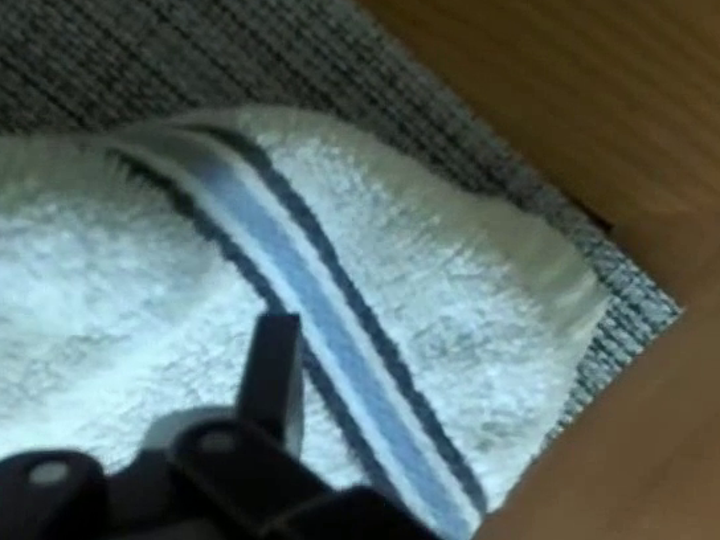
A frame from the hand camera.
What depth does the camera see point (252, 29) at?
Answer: 17.9 centimeters
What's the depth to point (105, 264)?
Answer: 16.7 centimeters
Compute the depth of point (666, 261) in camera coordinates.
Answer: 19.9 centimeters
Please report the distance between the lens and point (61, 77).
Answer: 17.8 centimeters
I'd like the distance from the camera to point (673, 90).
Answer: 18.8 centimeters
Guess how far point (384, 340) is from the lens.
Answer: 18.2 centimeters
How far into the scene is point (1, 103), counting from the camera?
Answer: 17.9 centimeters
